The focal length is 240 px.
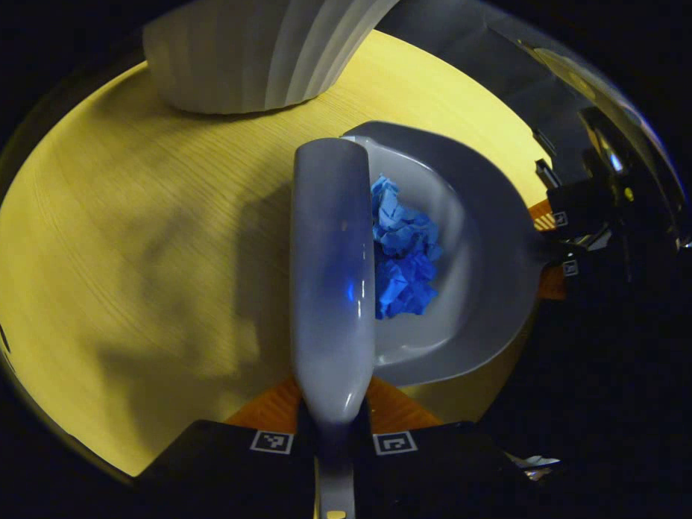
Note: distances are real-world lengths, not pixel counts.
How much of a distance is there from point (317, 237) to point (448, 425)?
10.4 centimetres

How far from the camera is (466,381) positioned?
0.185m

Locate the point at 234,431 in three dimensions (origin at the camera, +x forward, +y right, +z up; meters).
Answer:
(0.059, -0.040, -0.072)

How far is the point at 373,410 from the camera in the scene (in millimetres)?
86

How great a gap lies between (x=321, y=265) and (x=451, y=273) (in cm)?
12.5

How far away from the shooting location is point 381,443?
59 mm

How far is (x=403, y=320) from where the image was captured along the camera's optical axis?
16.2 cm

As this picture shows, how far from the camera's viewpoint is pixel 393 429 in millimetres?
72

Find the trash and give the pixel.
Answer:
(403, 257)

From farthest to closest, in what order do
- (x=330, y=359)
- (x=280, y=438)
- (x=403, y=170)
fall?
1. (x=403, y=170)
2. (x=330, y=359)
3. (x=280, y=438)

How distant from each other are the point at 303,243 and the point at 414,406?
10.0cm

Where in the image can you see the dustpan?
(478,291)

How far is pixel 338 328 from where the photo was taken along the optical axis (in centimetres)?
9.4

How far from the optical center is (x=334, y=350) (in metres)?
0.092

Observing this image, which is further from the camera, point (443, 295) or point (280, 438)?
point (443, 295)

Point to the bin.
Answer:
[254, 52]

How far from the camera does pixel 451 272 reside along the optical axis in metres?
0.179

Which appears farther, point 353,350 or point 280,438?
point 353,350

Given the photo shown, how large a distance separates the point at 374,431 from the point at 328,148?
147 millimetres

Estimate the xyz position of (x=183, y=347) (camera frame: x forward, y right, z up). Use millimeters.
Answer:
(118, -104, -65)
